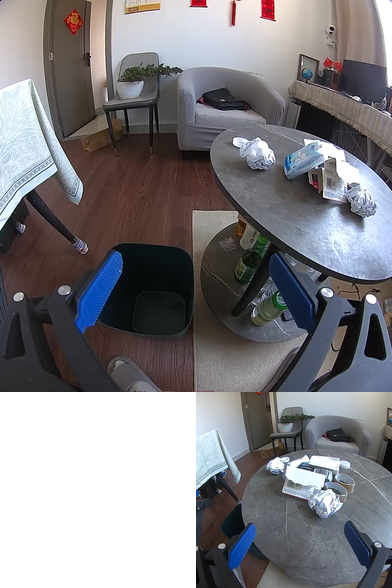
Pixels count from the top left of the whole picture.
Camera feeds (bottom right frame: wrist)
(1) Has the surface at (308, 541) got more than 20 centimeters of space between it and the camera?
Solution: no
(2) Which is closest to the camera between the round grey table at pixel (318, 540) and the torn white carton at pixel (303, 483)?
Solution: round grey table
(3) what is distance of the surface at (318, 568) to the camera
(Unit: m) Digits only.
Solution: 0.118
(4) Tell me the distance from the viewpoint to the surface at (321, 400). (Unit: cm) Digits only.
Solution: 116.2
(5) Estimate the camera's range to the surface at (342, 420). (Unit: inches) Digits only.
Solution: 46.1
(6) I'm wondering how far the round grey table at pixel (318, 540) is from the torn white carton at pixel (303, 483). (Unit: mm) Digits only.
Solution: 101
